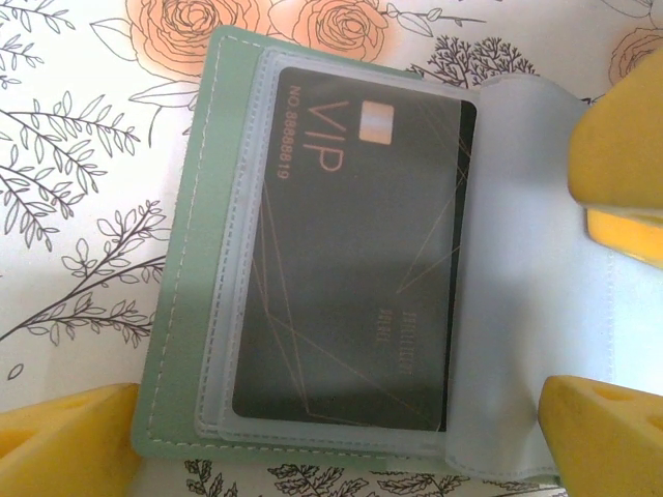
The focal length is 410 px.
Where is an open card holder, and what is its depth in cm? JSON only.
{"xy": [181, 259], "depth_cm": 9.3}
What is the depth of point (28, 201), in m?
0.10
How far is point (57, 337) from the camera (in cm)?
9.5
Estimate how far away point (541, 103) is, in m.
0.10
